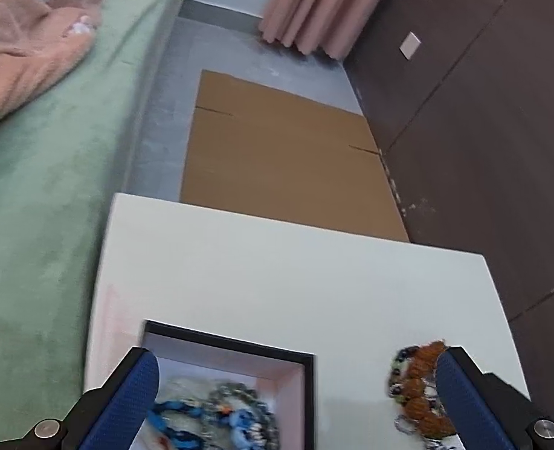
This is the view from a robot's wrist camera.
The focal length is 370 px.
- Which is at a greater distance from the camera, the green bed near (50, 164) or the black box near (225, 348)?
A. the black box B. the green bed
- B.
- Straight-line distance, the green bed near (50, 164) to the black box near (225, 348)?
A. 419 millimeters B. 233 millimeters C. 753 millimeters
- B.
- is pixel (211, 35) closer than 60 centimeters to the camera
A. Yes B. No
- B.
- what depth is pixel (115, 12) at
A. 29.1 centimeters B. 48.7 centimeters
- B.
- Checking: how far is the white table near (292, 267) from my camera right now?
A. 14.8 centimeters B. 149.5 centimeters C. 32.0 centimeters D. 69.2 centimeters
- C.
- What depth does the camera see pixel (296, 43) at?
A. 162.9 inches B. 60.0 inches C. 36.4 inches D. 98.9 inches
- B.
